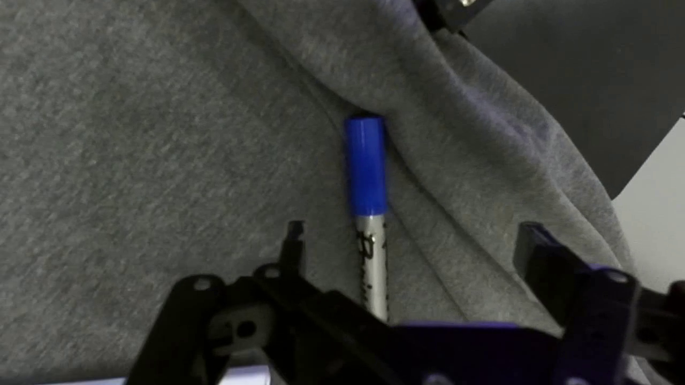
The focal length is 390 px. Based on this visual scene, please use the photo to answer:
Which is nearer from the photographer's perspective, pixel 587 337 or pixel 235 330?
pixel 587 337

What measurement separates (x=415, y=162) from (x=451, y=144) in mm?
18

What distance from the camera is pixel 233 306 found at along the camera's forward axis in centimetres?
10.9

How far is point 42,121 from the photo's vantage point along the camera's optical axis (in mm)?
143

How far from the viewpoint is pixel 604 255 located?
0.748 ft

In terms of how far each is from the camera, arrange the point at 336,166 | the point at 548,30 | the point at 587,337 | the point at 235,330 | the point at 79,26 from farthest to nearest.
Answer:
the point at 548,30 → the point at 336,166 → the point at 79,26 → the point at 235,330 → the point at 587,337

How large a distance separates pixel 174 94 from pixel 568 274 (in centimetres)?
15.6

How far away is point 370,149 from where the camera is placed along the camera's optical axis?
17.5cm

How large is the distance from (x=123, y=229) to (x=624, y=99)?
284 mm

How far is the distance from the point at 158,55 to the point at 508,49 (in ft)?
0.545

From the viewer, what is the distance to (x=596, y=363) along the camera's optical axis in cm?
7.3

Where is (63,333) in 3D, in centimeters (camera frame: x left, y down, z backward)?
(11.7, 5.8, -16.4)

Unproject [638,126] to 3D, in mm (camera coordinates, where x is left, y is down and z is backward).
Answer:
(-189, -44, -252)

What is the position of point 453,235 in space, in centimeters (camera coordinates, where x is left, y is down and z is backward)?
(-5.9, 2.2, -20.9)

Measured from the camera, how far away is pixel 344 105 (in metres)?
0.175

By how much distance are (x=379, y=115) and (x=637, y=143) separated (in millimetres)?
192

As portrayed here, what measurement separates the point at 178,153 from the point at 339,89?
71mm

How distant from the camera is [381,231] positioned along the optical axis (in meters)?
0.191

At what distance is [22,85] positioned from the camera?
0.138m

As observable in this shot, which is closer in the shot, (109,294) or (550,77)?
(109,294)

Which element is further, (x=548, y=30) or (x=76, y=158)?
(x=548, y=30)

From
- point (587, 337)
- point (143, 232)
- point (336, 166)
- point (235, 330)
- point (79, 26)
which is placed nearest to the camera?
point (587, 337)

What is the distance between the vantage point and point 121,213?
6.30 inches
